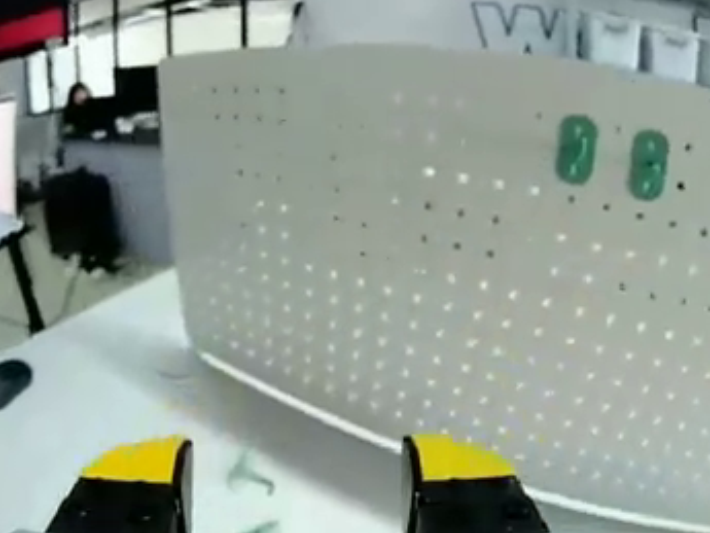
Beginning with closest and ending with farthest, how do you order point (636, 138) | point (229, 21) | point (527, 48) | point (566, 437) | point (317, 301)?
1. point (636, 138)
2. point (566, 437)
3. point (317, 301)
4. point (527, 48)
5. point (229, 21)

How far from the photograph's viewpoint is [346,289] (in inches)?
14.87

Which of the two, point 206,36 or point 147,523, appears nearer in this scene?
point 147,523

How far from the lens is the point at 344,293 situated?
38.0 cm

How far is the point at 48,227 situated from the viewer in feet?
7.770

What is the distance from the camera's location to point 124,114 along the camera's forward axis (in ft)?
8.226

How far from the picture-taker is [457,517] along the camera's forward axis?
0.068 metres

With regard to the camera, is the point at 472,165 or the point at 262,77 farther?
the point at 262,77

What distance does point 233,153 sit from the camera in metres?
0.383

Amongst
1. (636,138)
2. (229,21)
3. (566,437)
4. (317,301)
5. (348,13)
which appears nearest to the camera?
(636,138)

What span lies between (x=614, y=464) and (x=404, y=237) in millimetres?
280

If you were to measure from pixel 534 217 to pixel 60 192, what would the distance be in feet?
9.118

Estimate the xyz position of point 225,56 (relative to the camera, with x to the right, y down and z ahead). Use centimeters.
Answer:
(-11.2, -18.8, 34.5)

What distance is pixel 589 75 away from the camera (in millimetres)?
227

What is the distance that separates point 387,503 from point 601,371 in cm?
21.7

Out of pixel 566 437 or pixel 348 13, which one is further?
pixel 348 13

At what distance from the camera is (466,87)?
268 mm

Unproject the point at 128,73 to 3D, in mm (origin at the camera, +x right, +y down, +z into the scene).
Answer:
(-1508, -1311, 2459)

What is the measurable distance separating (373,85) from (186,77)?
0.202 metres

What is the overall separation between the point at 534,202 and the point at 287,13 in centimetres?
373.9

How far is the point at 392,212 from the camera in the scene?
330mm

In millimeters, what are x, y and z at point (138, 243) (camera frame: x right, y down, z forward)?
(-1310, -126, 2430)

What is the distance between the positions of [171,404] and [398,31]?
252.8cm
